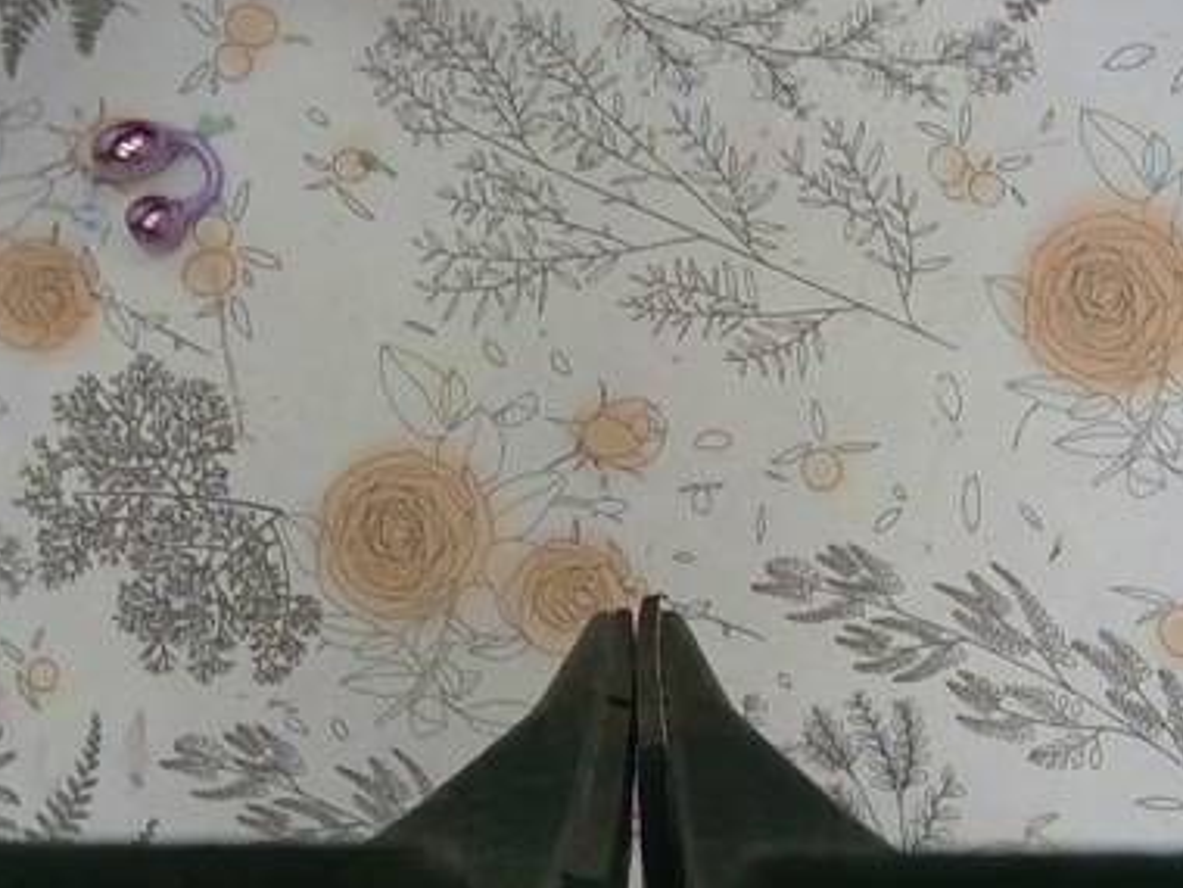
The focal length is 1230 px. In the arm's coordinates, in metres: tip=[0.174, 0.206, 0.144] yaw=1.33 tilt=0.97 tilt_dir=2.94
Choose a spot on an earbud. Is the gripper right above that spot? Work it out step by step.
Earbud: pixel (132, 151)
Going straight down, the gripper lands at: (676, 624)
Gap right in the picture: about -0.124 m
Gap up in the picture: about 0.107 m
Picture right, in the arm's axes = (cos(yaw), sin(yaw)) = (cos(1.33), sin(1.33)) = (0.238, 0.971)
Picture up, in the arm's axes = (-sin(yaw), cos(yaw)) = (-0.971, 0.238)
Move = gap right * picture right + gap up * picture up = -0.124 * (0.238, 0.971) + 0.107 * (-0.971, 0.238) = (-0.133, -0.095) m
New position = tip + move = (0.174, 0.206) + (-0.133, -0.095) = (0.041, 0.111) m
Distance to move = sqrt((-0.133)^2 + (-0.095)^2) = 0.163 m
Lined up (within 0.02 m)? 0.163 >= 0.02, so no
